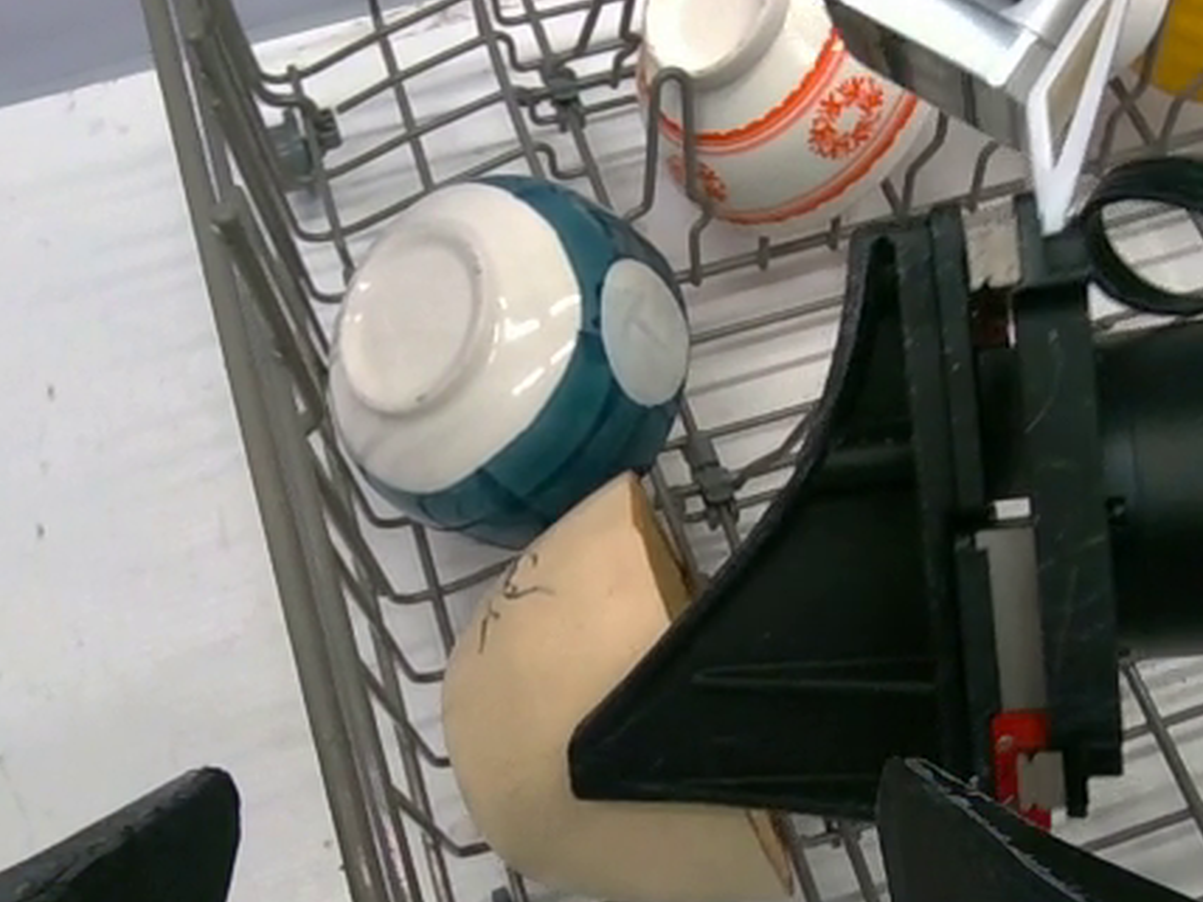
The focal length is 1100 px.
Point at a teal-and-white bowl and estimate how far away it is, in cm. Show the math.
Position in the image: (504, 352)
Opposite edges: (435, 527), (577, 194)
Apparent size = sqrt((577 - 435)^2 + (527 - 194)^2) = 362 px
True size ≈ 10.1 cm
Depth = focal length * true size / apparent size = 1100 * 10.1 / 362 = 30.7 cm
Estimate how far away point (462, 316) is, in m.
0.290
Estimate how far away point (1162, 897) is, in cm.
9.6
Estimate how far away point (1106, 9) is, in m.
0.176
